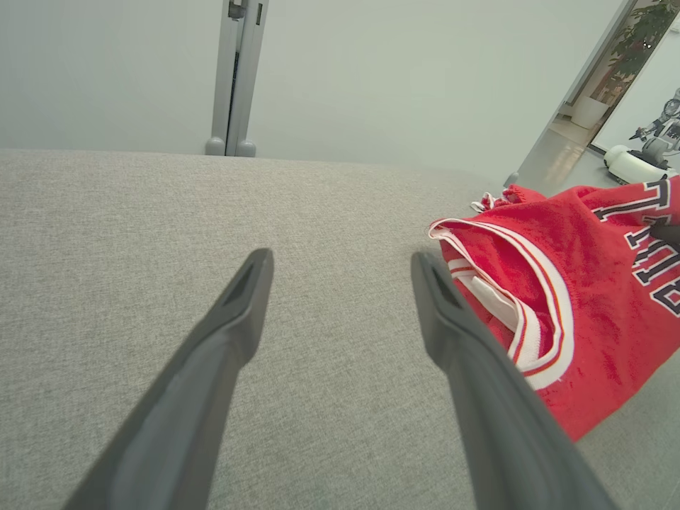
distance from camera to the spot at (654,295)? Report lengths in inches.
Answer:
10.2
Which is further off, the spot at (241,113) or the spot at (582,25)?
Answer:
spot at (582,25)
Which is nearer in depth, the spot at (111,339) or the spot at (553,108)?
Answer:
spot at (111,339)
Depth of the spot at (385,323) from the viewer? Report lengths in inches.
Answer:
10.0
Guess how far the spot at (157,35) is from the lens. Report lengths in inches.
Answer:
21.4
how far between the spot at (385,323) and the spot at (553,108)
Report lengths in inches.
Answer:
45.5
